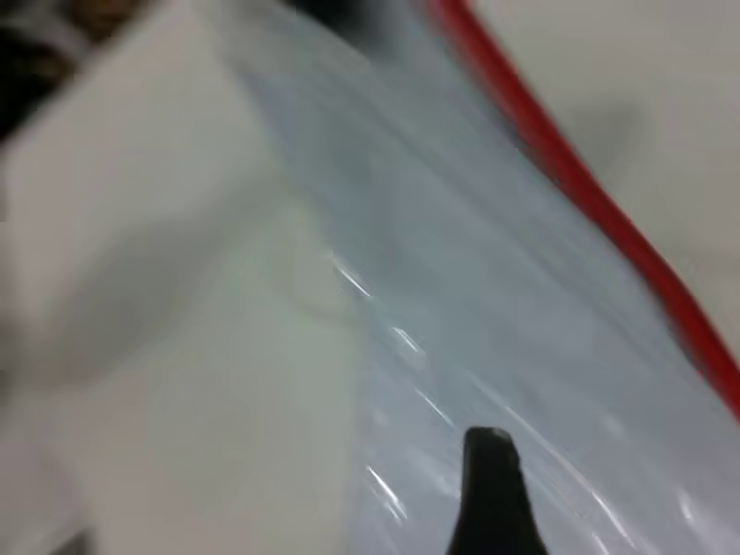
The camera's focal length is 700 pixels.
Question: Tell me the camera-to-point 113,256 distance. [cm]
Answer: Around 56 centimeters

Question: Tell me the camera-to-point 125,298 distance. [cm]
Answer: Around 53 centimeters

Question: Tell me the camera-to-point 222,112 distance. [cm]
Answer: Around 57 centimeters

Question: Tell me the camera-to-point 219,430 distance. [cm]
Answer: Around 43 centimeters

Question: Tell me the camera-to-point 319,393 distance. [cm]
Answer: Around 41 centimeters

